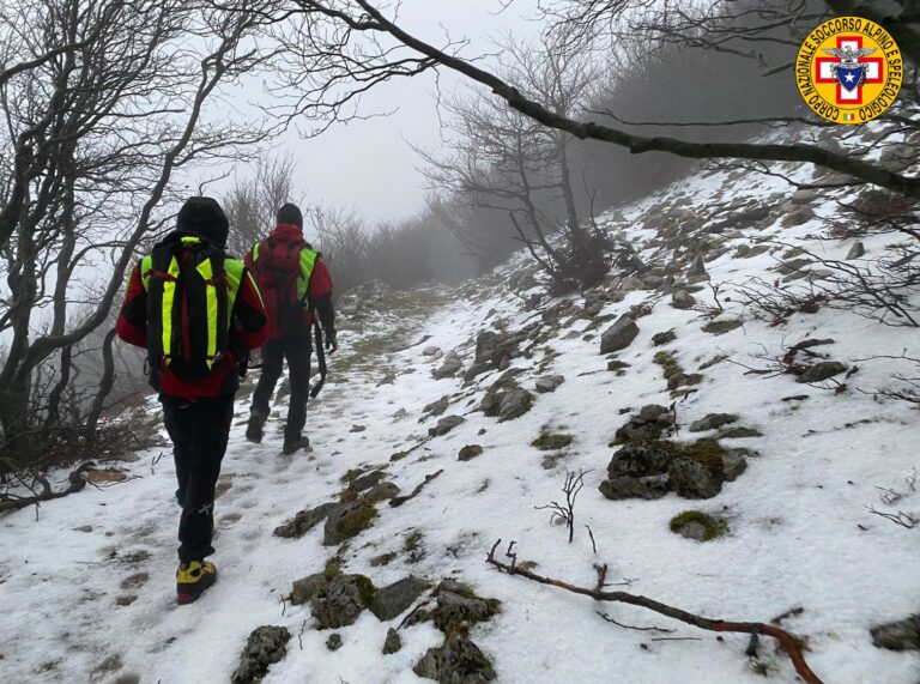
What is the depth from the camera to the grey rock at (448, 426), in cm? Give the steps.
Edges: (429, 436), (460, 415)
Real size across the line of sight: about 29.5 cm
Size in pixels = sqrt((460 - 429)^2 + (436 - 415)^2) = 37 px
Focal length: about 460 px
Depth = focal length * real size / size in pixels = 460 * 29.5 / 37 = 366.8 cm
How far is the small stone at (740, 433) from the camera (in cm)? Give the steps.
Edges: (717, 436), (763, 434)
Real size across the line of sight: about 20.6 cm
Size in pixels = sqrt((763 - 717)^2 + (436 - 434)^2) = 46 px
Depth = focal length * real size / size in pixels = 460 * 20.6 / 46 = 206.0 cm
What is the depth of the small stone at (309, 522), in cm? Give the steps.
Edges: (281, 538), (332, 502)
Real size across the line of sight: about 36.0 cm
Size in pixels = sqrt((332 - 281)^2 + (538 - 502)^2) = 62 px
Depth = focal length * real size / size in pixels = 460 * 36.0 / 62 = 267.1 cm
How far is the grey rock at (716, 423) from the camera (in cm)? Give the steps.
Edges: (690, 425), (738, 417)
Real size across the line of sight: about 24.1 cm
Size in pixels = sqrt((738 - 690)^2 + (425 - 417)^2) = 49 px
Depth = focal length * real size / size in pixels = 460 * 24.1 / 49 = 226.2 cm
